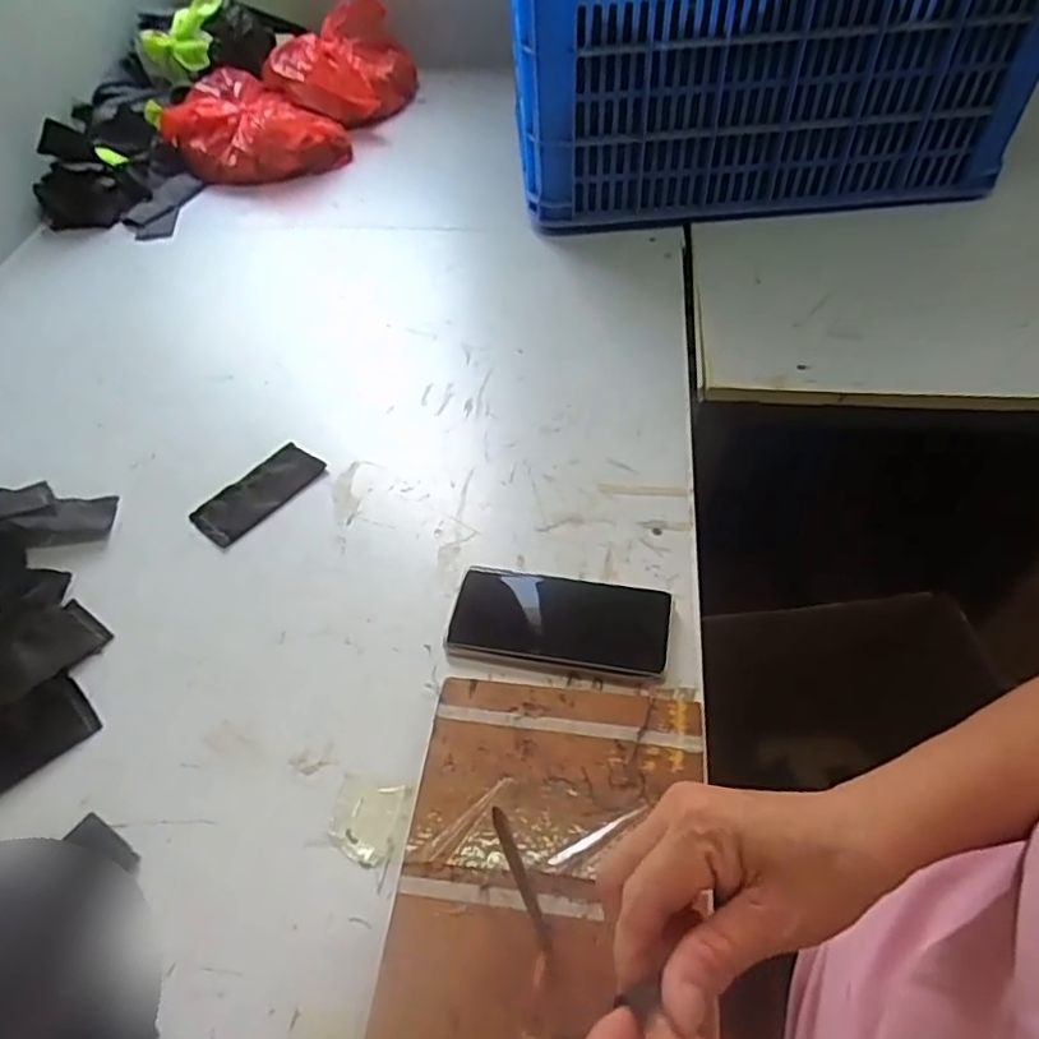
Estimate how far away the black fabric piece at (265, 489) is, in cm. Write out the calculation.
Edge pixels: (202, 534), (312, 454)
Actual size parallel to the image plane ≈ 12.2 cm
Size in pixels = sqrt((312 - 202)^2 + (534 - 454)^2) = 136 px
Focal length ≈ 720 px
Depth = focal length * actual size / size in pixels = 720 * 12.2 / 136 = 64.6 cm
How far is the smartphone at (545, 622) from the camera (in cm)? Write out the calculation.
Edge pixels: (452, 610), (668, 639)
Actual size parallel to the image plane ≈ 16.3 cm
Size in pixels = sqrt((668 - 452)^2 + (639 - 610)^2) = 218 px
Depth = focal length * actual size / size in pixels = 720 * 16.3 / 218 = 53.8 cm
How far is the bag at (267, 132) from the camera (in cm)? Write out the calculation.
Edge pixels: (195, 83), (343, 165)
Actual size parallel to the image plane ≈ 24.8 cm
Size in pixels = sqrt((343 - 195)^2 + (165 - 83)^2) = 169 px
Depth = focal length * actual size / size in pixels = 720 * 24.8 / 169 = 105.7 cm
